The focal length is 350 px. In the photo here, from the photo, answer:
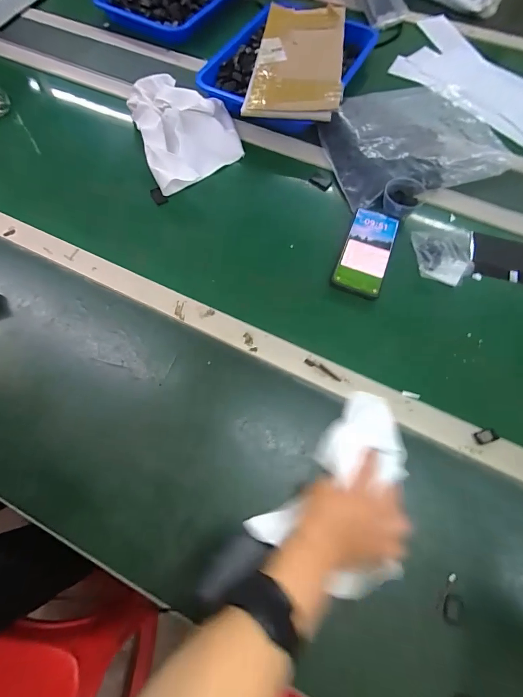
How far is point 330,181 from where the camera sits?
0.629 m

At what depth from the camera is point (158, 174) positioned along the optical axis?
1.982 feet

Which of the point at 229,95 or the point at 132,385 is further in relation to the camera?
the point at 229,95

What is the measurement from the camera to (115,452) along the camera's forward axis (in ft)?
1.567

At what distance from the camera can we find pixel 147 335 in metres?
0.527

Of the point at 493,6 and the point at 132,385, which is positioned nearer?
the point at 132,385

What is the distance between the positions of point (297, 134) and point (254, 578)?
0.704 metres

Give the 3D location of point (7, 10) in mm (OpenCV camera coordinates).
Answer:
(-672, -893, 831)

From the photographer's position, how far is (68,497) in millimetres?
442

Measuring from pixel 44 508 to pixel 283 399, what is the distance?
0.323 metres

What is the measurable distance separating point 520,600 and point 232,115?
84.7cm

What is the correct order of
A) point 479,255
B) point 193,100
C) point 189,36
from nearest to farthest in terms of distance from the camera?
point 479,255 → point 193,100 → point 189,36

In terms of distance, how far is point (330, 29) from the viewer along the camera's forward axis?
67.5 centimetres

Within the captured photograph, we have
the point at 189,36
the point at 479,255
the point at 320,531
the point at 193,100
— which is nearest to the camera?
the point at 320,531

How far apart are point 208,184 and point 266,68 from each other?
10.31 inches

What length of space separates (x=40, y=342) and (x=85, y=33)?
83.2cm

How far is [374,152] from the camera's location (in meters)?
0.607

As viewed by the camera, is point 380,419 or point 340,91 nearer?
point 380,419

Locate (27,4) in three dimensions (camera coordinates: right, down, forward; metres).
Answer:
(-0.596, -0.874, 0.801)

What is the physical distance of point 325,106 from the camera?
0.589 meters

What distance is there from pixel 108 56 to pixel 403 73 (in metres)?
0.696

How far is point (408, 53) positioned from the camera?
0.784 metres

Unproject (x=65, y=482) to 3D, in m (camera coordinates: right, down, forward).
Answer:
(-0.252, 0.169, 0.450)
